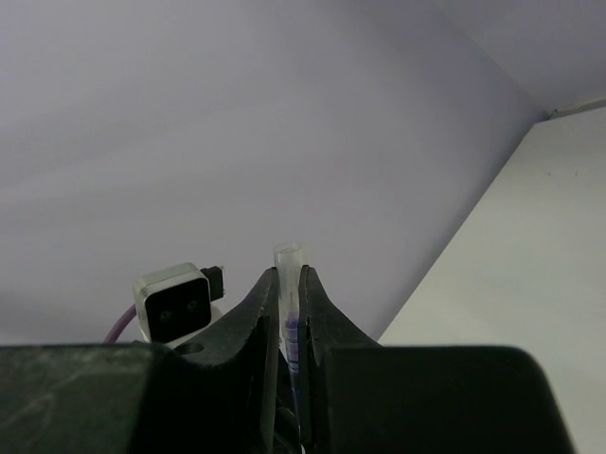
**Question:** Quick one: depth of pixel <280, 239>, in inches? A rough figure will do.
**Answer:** 27 in

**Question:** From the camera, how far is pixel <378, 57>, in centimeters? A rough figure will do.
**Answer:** 67 cm

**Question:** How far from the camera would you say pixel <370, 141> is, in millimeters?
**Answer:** 688 mm

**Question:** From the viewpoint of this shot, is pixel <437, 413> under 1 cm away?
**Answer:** no

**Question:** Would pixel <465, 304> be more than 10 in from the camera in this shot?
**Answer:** yes

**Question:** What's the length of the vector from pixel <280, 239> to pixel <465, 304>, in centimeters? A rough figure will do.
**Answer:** 33 cm

